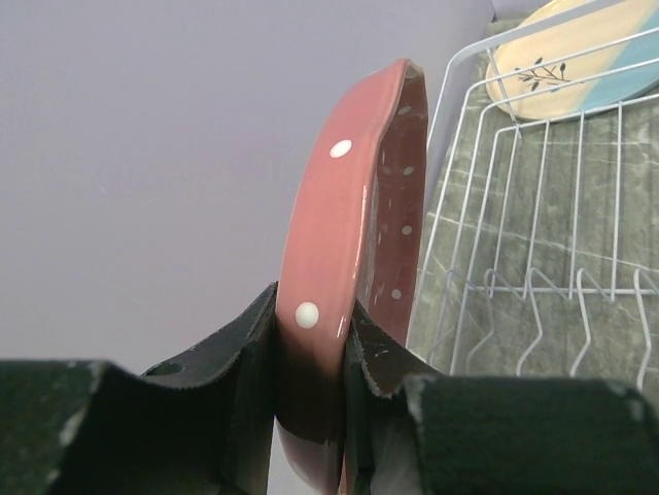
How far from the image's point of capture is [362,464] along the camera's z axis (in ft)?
0.22

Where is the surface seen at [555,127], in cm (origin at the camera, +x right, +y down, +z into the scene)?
(23.8, -12.8, 41.8)

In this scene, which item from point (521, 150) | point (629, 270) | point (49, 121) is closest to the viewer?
point (49, 121)

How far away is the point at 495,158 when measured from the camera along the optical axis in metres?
0.45

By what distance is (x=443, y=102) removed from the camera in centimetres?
49.4

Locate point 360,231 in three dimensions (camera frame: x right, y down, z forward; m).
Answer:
(0.008, -0.005, 0.104)

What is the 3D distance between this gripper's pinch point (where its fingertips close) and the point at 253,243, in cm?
16.8

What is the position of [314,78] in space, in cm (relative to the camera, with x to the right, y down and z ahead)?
(-1.2, -14.6, 34.3)

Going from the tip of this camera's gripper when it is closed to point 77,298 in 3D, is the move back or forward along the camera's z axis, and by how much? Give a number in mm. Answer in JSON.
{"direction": "forward", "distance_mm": 71}

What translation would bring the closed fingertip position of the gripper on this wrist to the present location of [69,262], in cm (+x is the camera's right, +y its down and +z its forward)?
(-13.4, -1.1, 6.7)

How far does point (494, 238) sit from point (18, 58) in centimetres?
38.5

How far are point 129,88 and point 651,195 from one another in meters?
0.40

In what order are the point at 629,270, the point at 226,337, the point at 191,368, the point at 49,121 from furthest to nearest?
the point at 629,270 > the point at 49,121 > the point at 226,337 > the point at 191,368

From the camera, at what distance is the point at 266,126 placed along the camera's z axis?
0.31 meters

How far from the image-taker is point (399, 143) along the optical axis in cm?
23.3

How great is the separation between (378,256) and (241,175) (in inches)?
4.64

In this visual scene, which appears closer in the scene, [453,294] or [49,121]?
[49,121]

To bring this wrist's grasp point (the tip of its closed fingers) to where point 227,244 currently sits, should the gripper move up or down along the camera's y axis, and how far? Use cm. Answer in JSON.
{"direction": "up", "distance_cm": 2.1}

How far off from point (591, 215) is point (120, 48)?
0.38m

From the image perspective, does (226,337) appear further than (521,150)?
No

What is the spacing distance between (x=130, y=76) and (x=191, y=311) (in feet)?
0.49

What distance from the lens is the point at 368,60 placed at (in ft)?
1.29

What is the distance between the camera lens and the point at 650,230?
31.7cm

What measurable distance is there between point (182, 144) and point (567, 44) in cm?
44.5

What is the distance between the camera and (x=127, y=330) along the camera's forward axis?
24.2 cm

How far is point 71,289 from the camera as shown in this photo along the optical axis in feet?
0.71
